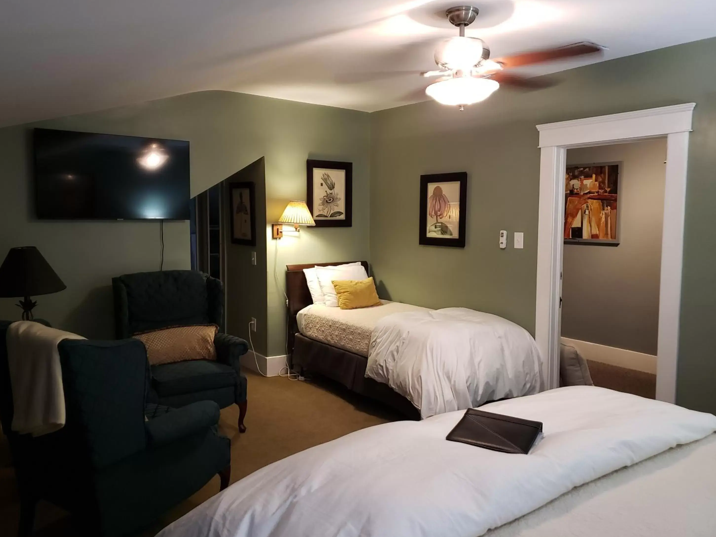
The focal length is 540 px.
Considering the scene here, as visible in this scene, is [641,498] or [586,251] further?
[586,251]

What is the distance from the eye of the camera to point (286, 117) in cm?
489

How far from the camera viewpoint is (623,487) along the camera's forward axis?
1568 millimetres

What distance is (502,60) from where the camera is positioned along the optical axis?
2701 mm

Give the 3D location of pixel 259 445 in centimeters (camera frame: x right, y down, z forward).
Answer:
(-64, 115, 352)

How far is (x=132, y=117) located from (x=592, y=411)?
3.69 metres

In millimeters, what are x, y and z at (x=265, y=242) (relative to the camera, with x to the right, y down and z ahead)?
(-831, -233, 4877)

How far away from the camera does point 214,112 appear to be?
4489mm

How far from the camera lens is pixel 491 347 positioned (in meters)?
3.66

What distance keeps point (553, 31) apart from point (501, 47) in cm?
38

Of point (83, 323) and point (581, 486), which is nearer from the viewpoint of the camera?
point (581, 486)

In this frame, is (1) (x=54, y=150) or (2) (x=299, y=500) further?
(1) (x=54, y=150)

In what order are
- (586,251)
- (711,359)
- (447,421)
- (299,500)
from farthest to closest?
(586,251) > (711,359) > (447,421) > (299,500)

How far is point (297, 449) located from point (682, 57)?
3.35m

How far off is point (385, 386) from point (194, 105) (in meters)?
2.68

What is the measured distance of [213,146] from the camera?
14.8ft

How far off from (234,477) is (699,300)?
2.92 m

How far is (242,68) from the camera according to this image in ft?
10.4

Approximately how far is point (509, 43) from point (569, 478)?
2468mm

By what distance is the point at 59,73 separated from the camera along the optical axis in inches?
87.6

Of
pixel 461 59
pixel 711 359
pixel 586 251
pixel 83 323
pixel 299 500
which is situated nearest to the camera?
pixel 299 500

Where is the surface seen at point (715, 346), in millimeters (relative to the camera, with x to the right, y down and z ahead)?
(2087, 457, 3186)

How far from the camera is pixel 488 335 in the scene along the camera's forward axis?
146 inches
